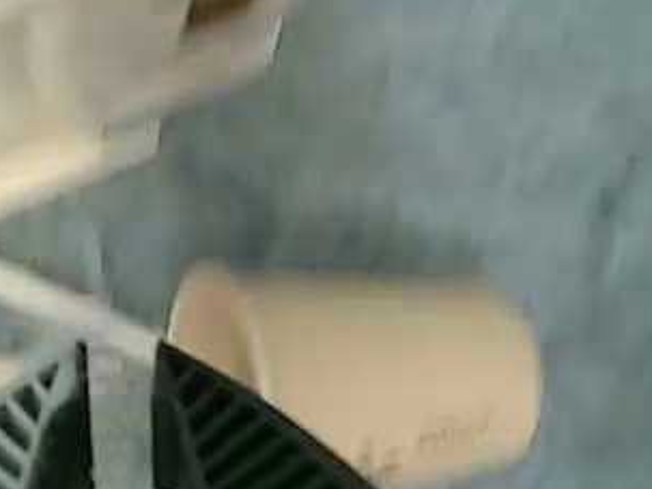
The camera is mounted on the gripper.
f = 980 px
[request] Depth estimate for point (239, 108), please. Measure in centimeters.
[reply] approximately 28.0 cm
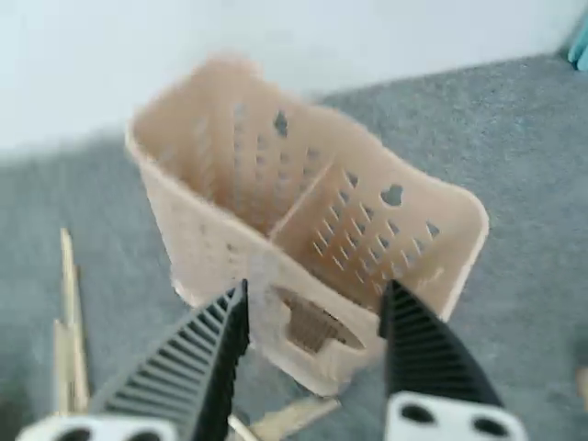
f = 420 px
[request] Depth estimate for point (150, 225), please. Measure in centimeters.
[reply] approximately 34.6 cm
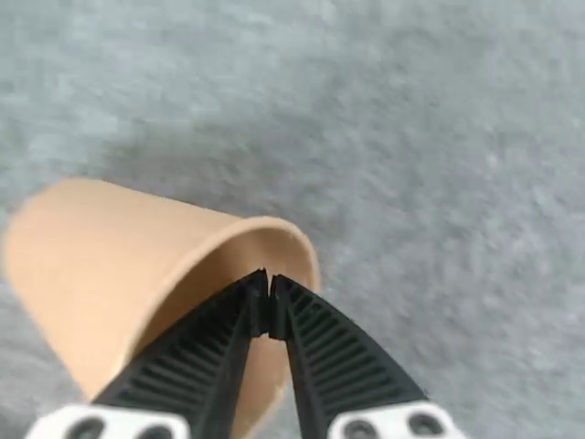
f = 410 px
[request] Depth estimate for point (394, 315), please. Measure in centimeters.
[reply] approximately 18.8 cm
